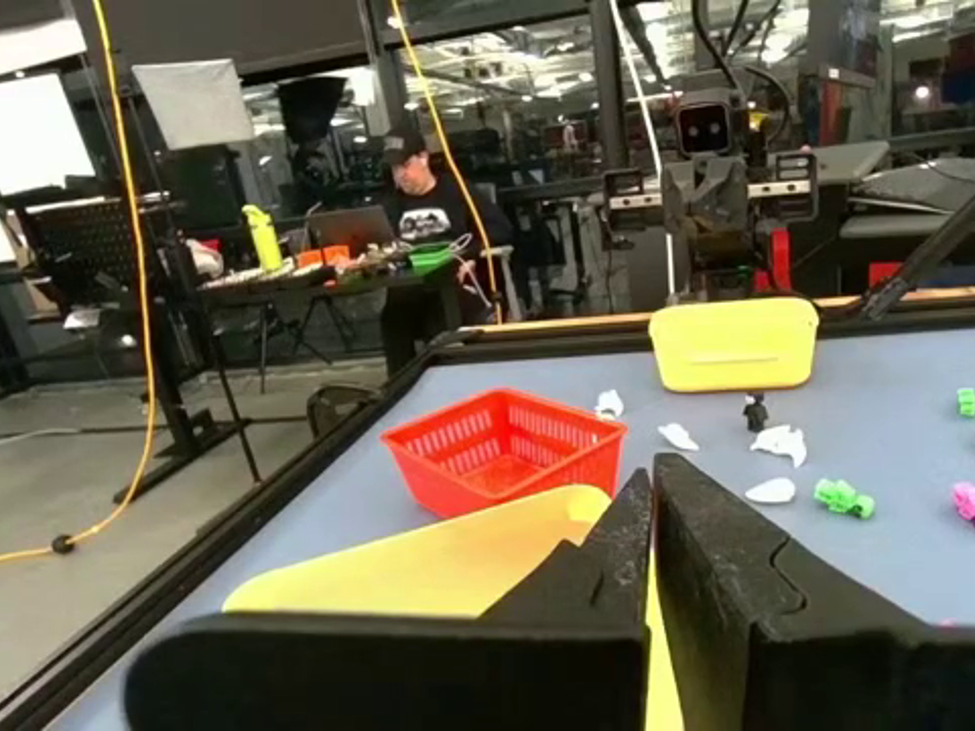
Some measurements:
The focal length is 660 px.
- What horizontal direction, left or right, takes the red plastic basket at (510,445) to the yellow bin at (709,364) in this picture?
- right
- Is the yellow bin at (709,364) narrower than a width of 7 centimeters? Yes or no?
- no
